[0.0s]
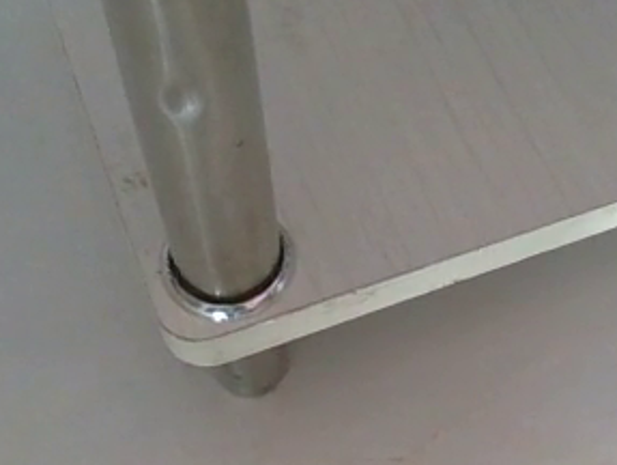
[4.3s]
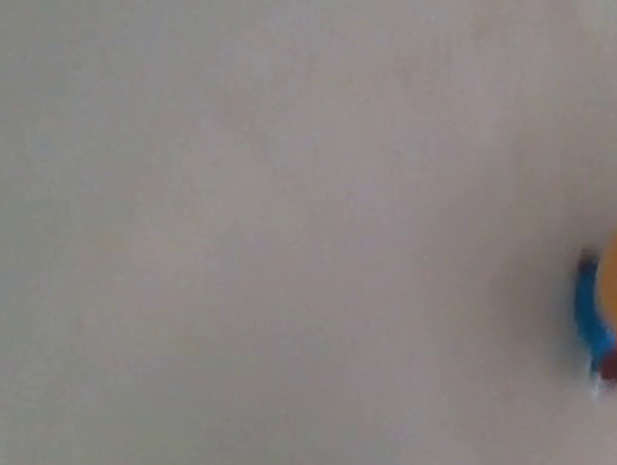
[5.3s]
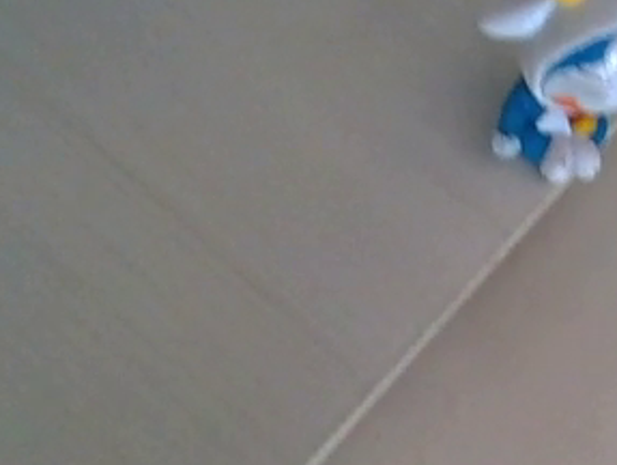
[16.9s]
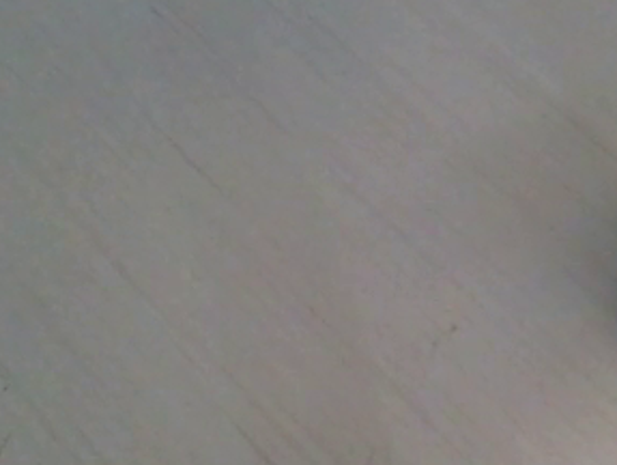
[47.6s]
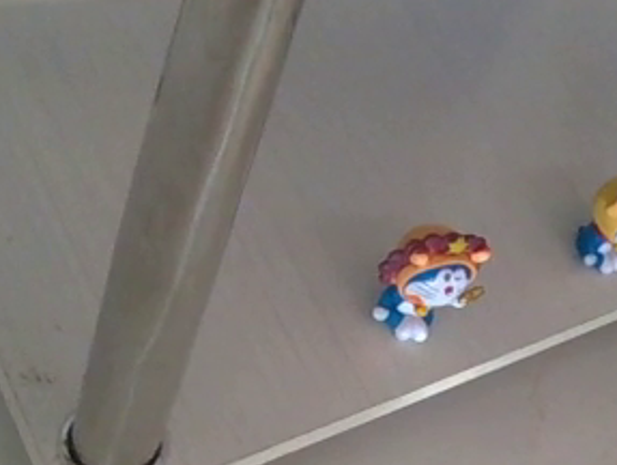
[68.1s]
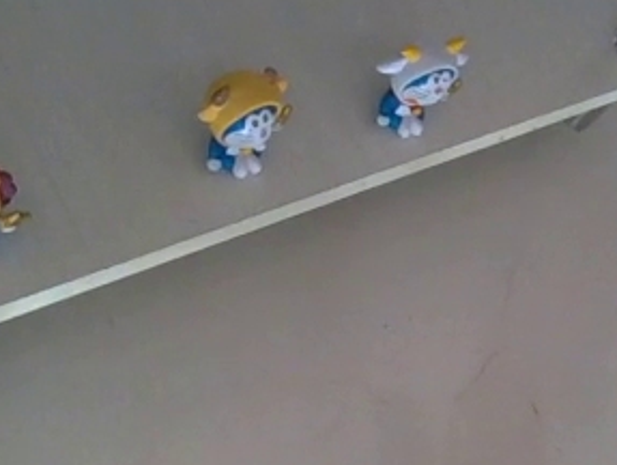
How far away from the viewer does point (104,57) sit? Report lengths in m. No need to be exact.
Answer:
About 0.36m.
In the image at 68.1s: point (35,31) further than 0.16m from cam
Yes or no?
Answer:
yes
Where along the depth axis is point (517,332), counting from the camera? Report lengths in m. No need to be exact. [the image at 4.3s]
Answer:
0.14m.
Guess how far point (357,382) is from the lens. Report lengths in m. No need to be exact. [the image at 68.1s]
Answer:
Point (357,382) sits about 0.40m away.
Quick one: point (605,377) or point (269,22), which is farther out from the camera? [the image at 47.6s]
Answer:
Point (605,377) is the more distant one.
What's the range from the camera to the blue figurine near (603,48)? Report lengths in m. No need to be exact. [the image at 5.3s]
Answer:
It's about 0.13m away.
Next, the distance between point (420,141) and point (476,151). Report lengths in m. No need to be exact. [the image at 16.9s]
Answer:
I'd say 0.01m.
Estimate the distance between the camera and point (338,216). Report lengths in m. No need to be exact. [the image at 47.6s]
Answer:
Point (338,216) sits about 0.33m away.
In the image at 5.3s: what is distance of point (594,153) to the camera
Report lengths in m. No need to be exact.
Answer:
Maybe 0.16m.
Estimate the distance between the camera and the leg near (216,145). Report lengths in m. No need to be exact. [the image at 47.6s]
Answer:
It's roughly 0.14m from the lens.
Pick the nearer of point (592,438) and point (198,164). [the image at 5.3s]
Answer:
Point (198,164), by the look of it.
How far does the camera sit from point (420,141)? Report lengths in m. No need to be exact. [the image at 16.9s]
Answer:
Point (420,141) sits about 0.15m away.
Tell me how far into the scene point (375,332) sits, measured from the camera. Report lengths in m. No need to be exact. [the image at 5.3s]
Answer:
The camera is 0.15m from point (375,332).
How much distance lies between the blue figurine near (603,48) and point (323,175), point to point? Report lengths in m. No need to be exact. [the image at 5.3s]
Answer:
It's about 0.06m.
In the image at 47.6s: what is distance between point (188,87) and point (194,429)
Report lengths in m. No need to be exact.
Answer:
It's about 0.15m.
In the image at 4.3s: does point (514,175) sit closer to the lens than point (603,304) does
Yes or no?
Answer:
no
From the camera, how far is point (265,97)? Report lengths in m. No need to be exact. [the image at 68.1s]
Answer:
About 0.33m.
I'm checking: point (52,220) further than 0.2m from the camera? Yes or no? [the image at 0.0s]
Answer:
yes
